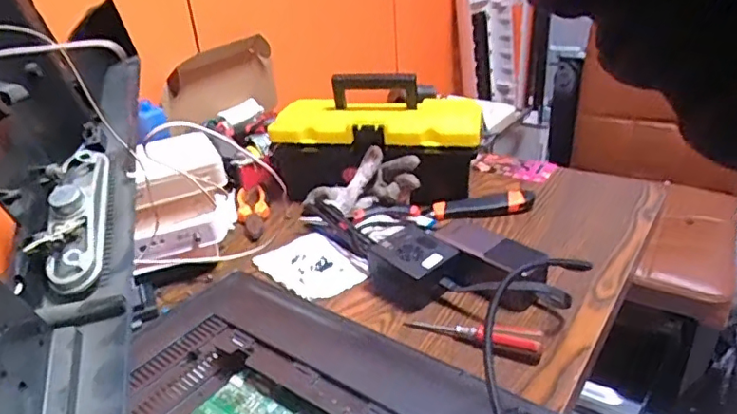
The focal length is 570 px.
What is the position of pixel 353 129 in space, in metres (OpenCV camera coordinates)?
(-0.020, -0.106, 0.778)

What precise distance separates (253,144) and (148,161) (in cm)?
25.5

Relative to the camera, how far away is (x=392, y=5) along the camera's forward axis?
154.1 cm

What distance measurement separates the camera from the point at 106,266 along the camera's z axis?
390 mm

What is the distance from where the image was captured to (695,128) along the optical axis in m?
0.163

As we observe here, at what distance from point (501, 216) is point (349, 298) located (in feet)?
0.854

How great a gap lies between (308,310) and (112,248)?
0.806 ft

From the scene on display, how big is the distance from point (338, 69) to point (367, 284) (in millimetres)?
1450

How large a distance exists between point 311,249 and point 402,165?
0.540 ft

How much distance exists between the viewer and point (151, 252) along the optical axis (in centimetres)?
64.8

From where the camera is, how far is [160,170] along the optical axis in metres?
0.679

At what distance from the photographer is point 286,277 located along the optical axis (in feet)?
2.257

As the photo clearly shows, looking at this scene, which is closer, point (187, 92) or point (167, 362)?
point (167, 362)

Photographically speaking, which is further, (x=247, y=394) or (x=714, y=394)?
(x=714, y=394)

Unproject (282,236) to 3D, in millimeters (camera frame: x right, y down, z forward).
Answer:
(-121, 42, 792)

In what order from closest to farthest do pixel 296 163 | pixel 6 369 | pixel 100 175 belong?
1. pixel 6 369
2. pixel 100 175
3. pixel 296 163

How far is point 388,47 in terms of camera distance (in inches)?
67.64

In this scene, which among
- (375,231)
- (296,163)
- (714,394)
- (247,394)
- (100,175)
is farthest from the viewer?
(714,394)

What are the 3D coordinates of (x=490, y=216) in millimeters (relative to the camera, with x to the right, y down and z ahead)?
(167, 14, 782)

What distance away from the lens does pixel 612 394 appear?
1253 mm

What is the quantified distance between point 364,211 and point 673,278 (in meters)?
0.676

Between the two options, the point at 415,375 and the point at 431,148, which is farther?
the point at 431,148

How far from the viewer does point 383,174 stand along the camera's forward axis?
79.0 centimetres
